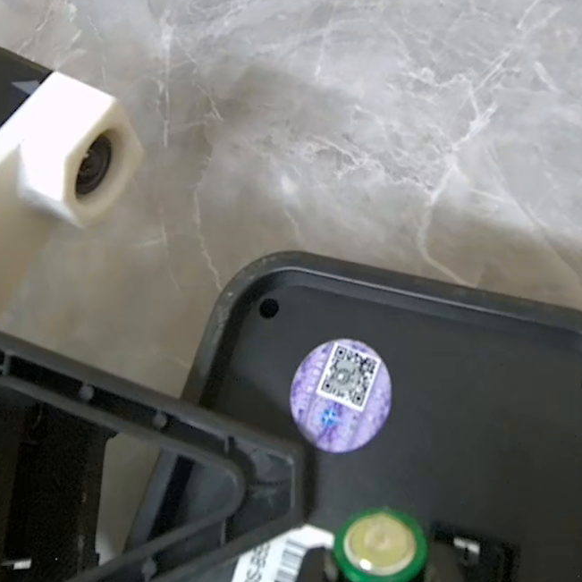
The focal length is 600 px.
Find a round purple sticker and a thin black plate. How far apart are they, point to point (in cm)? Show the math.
Round purple sticker: at (341, 383), depth ≈ 15.4 cm
Thin black plate: at (509, 451), depth ≈ 13.6 cm
Gap across the image ≈ 4.0 cm
Depth gap = 15.4 − 13.6 = 1.8 cm
Straight-line distance = √(gap across the image² + depth gap²) = √(4.0² + 1.8²) = 4.4 cm
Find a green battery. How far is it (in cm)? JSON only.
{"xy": [377, 547], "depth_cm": 8.2}
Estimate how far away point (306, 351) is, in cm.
16.0
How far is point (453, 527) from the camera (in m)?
0.132
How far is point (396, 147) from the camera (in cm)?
22.5
